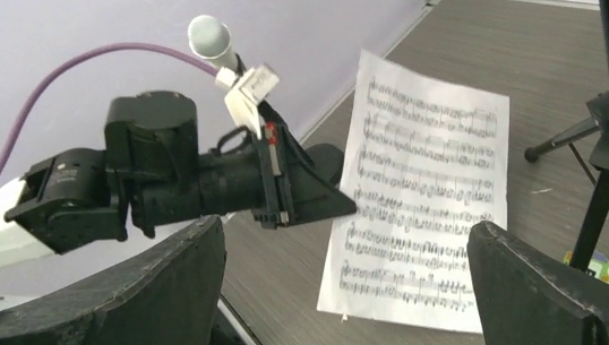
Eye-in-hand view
Prompt: Relative to the camera, is the surface at (480, 167) nearer than the surface at (260, 59)?
Response: Yes

Prompt: What distance is the held page @ (426, 188) from the camera at, in centimetres? Just the number.
Response: 54.2

Prompt: Which has the larger distance to the camera, the surface at (577, 16) or the surface at (349, 247)?
Response: surface at (577, 16)

Prompt: The held page @ (426, 188) is how far from the surface at (349, 247), in centimetres? Just the number.
Response: 11.2

